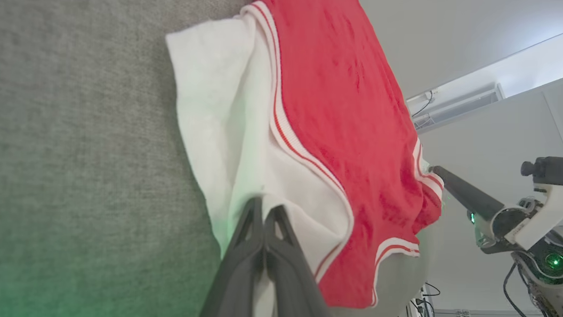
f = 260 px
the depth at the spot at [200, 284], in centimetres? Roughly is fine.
10 centimetres
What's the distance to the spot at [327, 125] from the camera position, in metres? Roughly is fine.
0.18 metres
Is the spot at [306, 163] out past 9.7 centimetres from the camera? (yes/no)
yes
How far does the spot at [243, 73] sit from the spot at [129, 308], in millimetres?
105 millimetres
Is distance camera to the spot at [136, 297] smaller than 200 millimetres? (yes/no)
yes
